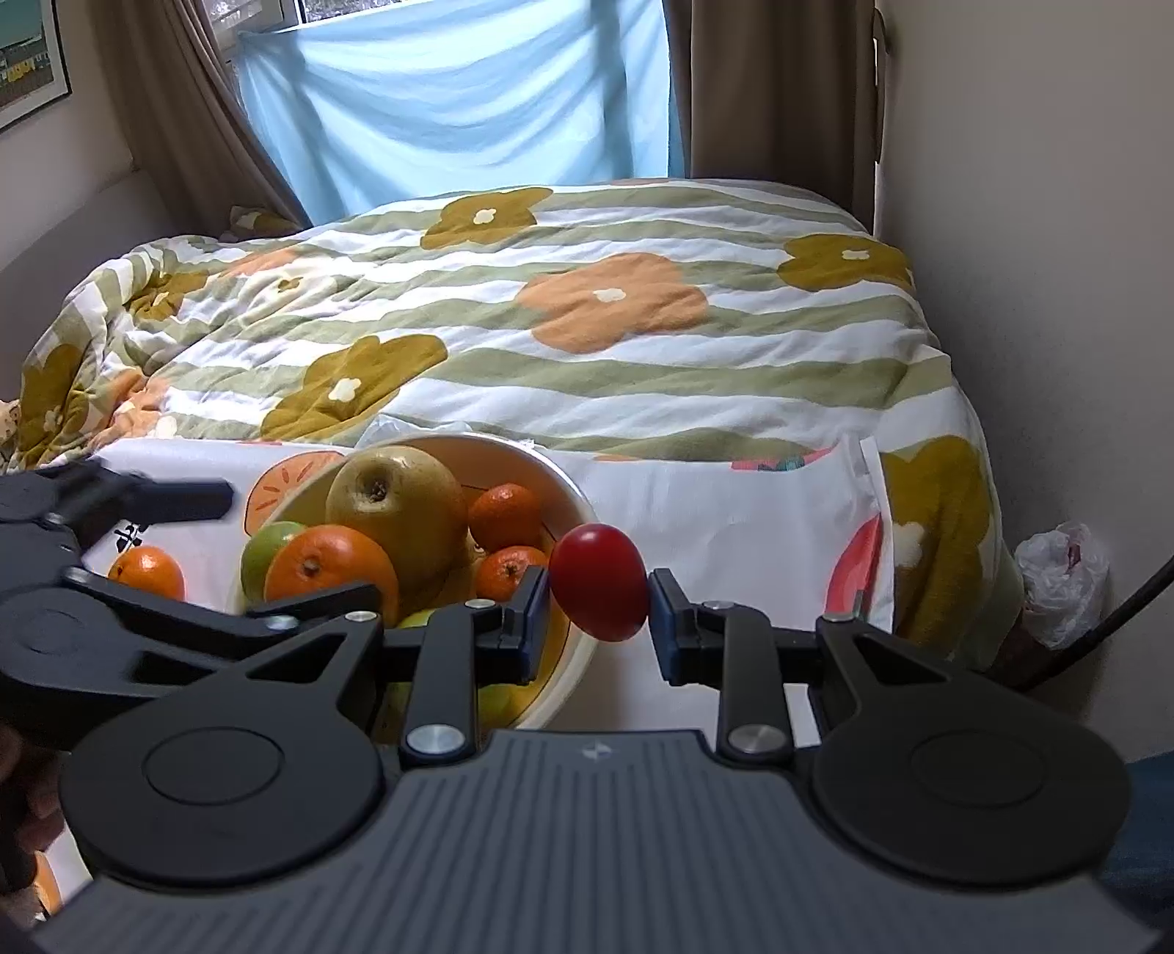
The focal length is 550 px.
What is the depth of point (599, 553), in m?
0.13
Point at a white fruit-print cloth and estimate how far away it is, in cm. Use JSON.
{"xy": [734, 514], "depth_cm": 28.5}
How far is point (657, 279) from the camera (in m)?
0.82
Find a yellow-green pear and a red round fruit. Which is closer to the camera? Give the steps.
Yellow-green pear: at (397, 507), depth: about 23.6 cm
Red round fruit: at (600, 580), depth: about 13.1 cm
Comparison: 13.1 < 23.6
Answer: red round fruit
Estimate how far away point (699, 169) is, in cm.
123.1
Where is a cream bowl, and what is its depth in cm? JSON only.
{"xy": [566, 485], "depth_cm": 26.7}
